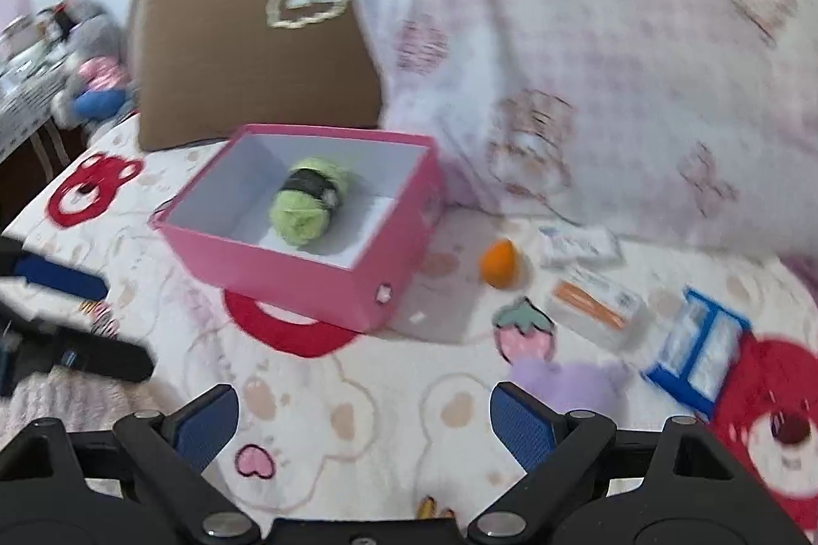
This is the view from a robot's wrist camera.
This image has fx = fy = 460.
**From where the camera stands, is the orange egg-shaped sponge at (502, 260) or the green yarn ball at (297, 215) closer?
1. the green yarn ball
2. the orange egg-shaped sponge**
2

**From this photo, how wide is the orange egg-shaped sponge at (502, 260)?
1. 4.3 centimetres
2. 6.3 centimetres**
1

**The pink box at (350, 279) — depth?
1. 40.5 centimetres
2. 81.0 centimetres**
1

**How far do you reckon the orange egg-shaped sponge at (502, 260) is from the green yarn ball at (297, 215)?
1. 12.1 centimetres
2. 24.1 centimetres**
2

